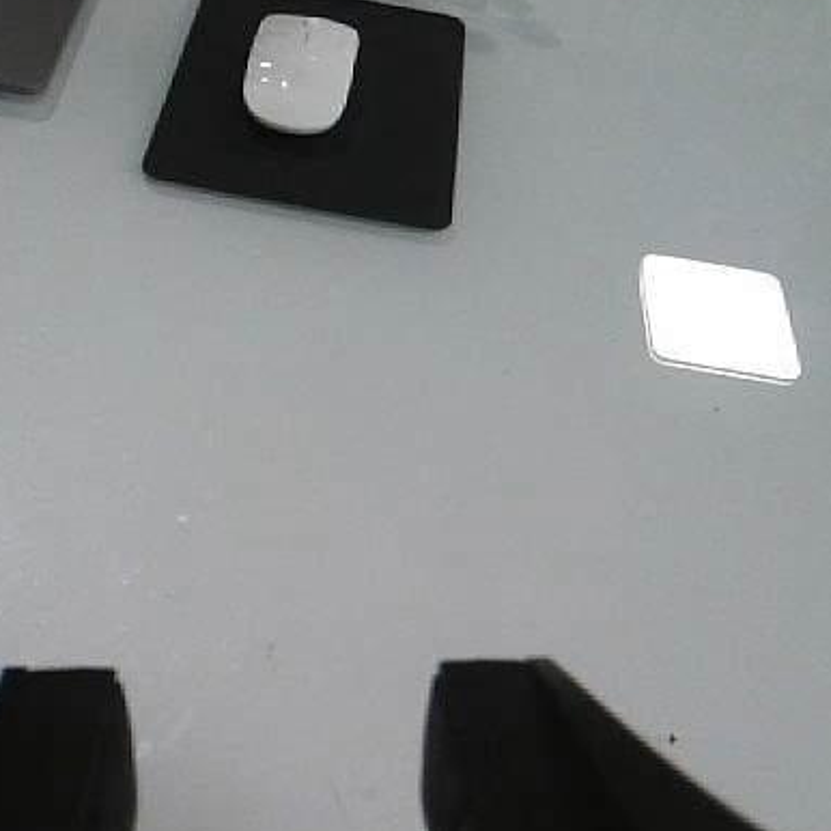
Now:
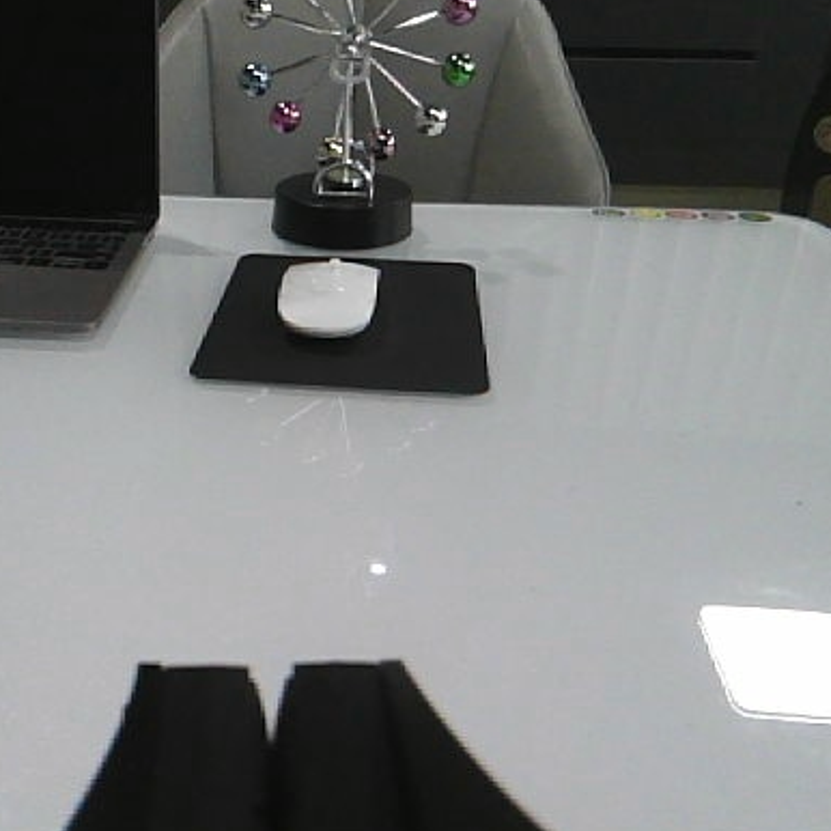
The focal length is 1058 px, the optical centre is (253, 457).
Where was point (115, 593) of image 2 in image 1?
[56, 472]
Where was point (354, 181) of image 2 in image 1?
out of view
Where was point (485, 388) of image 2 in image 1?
[448, 222]
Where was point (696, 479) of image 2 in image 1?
[631, 363]
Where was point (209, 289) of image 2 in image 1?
[170, 34]
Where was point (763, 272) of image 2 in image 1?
[768, 63]
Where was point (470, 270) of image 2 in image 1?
[459, 29]
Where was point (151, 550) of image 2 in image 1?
[94, 419]
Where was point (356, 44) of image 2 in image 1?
out of view
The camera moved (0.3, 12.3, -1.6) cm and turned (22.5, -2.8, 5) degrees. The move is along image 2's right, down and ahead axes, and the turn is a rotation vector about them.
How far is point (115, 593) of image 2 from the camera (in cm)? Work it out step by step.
Match in image 1: (56, 472)
Lens distortion: small
Corrected for the turn = (56, 472) rotated by (-22.5, 2.8, -5) degrees = (116, 928)
Disparity in y = 928 - 593 = 335 px
Pixels from centre = 928 - 457 = 471 px
Depth = (focal length * move down - pixels from centre * move ahead) / disparity = (1058 * 12.3 - 471 * (-1.6)) / 335 = (13013.4 - (-753.6)) / 335 = 13767 / 335 = 41.1 cm
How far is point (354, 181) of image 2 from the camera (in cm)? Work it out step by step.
Match in image 1: out of view, so can't triangulate
Estimated depth: about 78.0 cm
